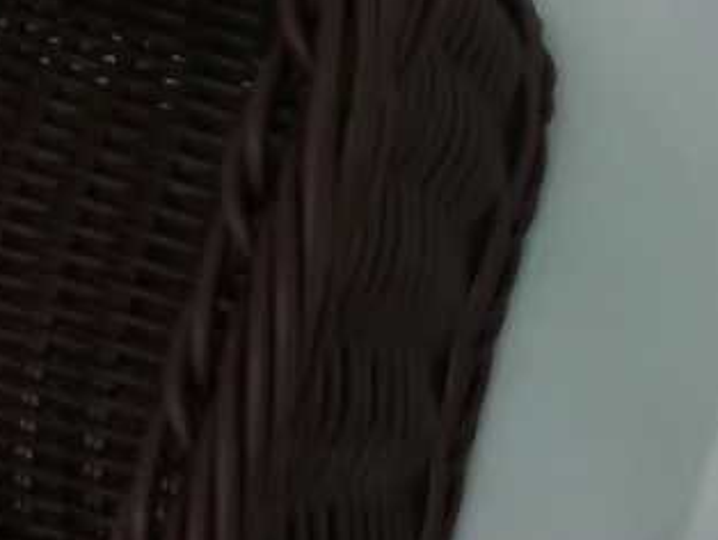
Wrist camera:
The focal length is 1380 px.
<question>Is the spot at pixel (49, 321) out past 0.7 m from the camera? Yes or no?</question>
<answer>no</answer>
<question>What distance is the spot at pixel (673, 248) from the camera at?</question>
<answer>about 31.5 cm</answer>
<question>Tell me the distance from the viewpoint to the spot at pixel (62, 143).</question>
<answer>about 38.0 cm</answer>
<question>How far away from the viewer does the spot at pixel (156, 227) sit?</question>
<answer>about 36.2 cm</answer>
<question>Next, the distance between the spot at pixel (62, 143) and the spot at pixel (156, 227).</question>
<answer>about 4.0 cm</answer>
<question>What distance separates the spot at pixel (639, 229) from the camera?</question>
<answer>about 32.0 cm</answer>
